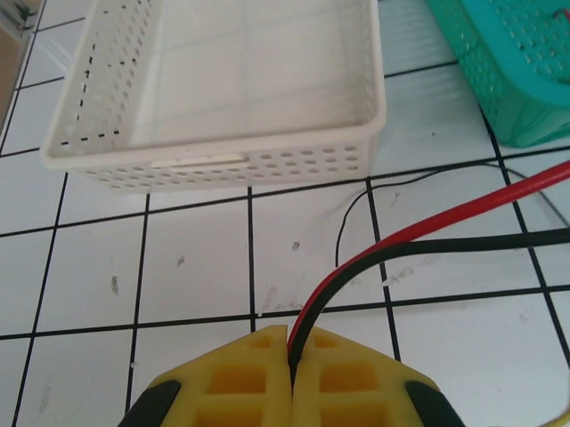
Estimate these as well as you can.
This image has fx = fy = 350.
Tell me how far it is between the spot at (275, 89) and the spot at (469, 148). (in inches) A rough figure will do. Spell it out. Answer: seven inches
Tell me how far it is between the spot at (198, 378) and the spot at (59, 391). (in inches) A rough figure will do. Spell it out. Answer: eleven inches
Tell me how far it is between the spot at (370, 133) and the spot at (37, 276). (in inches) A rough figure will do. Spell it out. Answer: thirteen inches
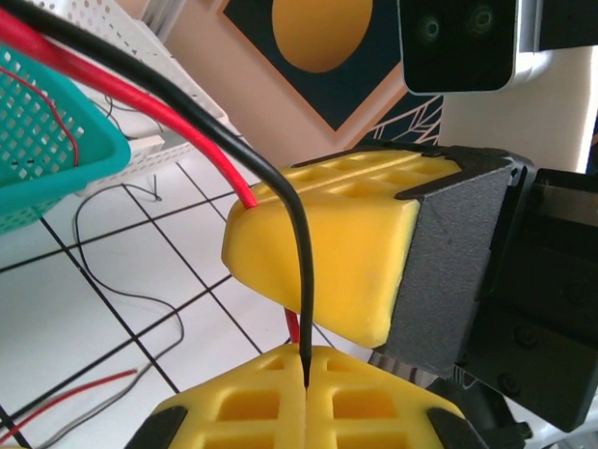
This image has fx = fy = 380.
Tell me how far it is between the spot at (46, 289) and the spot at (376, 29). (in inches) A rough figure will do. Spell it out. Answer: twenty-three inches
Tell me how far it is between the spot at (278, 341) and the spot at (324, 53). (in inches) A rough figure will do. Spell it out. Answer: nineteen inches
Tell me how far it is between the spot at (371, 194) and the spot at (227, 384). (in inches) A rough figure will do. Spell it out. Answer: two inches
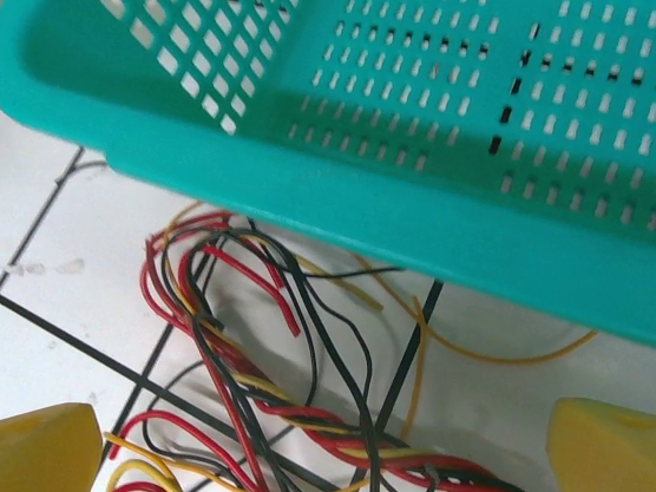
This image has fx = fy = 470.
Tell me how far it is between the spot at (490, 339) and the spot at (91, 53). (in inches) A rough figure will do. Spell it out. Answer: seven inches
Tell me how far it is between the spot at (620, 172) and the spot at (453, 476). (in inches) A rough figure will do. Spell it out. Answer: five inches
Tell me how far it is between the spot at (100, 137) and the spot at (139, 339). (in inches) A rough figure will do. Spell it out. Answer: five inches
